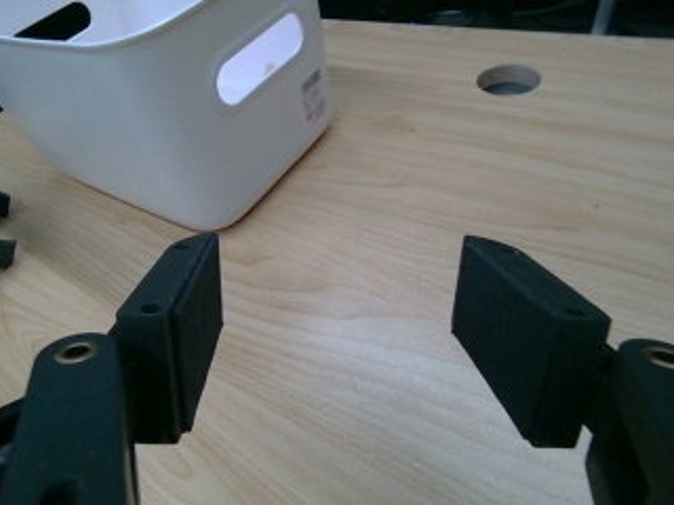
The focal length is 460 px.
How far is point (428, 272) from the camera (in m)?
0.272
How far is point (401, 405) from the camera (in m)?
0.225
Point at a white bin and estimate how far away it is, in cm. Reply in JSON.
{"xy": [171, 106], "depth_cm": 24.5}
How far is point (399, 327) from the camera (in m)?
0.252
